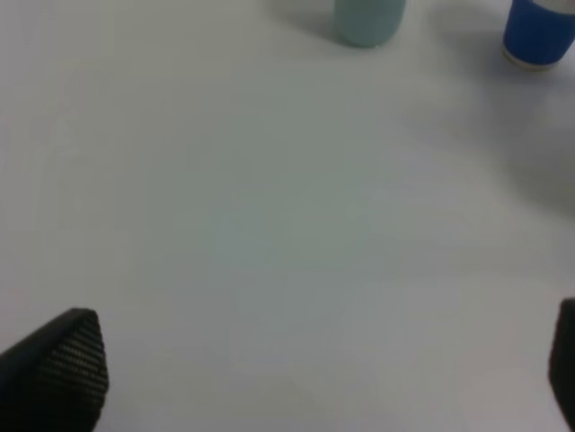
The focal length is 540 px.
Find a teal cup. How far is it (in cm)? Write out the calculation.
Pixel: (368, 21)
Opposite edges: (332, 24), (399, 24)
Size in pixels = 399 − 332 = 67 px
Physical size ≈ 5.5 cm
Distance = focal length × physical size / size in pixels = 540 × 5.5 / 67 = 44.3 cm
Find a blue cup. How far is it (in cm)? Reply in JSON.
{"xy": [539, 35], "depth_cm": 41.3}
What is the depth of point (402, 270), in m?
0.33
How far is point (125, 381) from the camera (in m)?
0.29
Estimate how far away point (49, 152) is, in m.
0.40
